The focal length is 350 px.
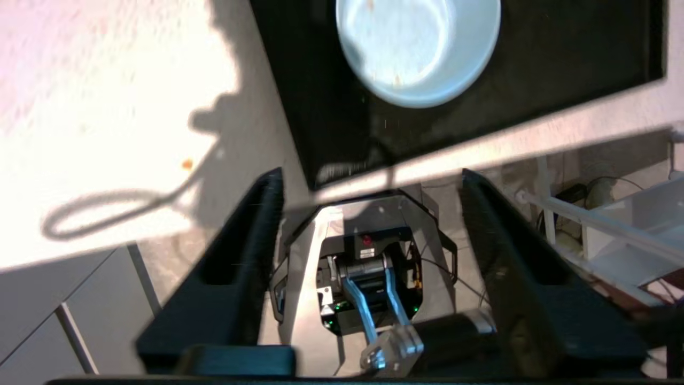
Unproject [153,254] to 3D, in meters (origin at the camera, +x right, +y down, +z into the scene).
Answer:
(-0.626, 0.184, 1.126)

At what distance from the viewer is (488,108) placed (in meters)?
0.324

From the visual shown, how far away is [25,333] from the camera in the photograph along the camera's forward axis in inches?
22.98

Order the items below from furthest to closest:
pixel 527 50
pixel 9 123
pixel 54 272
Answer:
1. pixel 54 272
2. pixel 527 50
3. pixel 9 123

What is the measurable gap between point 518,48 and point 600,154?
4.730 ft

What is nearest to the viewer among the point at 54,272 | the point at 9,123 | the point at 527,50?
the point at 9,123

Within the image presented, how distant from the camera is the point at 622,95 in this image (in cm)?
35.7

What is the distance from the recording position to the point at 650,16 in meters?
0.327

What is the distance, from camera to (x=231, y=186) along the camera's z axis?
0.302 meters

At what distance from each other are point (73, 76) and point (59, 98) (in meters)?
0.021

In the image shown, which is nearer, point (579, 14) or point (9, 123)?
point (9, 123)

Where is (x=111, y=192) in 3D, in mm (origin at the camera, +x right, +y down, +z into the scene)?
(-193, -5, 283)

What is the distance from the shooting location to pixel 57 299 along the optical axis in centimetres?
67.4

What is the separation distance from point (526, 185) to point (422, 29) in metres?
1.276

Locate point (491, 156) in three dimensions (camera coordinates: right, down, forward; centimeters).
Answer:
(14.7, -4.2, 34.3)

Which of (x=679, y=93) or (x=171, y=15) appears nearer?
(x=171, y=15)

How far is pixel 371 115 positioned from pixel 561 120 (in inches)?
8.11

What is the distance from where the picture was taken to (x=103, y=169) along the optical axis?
27.7 cm

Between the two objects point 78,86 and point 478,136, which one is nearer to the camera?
point 78,86

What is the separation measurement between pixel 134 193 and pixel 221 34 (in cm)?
15.0

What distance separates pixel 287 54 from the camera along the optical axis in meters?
0.277

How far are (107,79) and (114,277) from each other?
2.615 feet

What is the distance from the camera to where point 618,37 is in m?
0.330
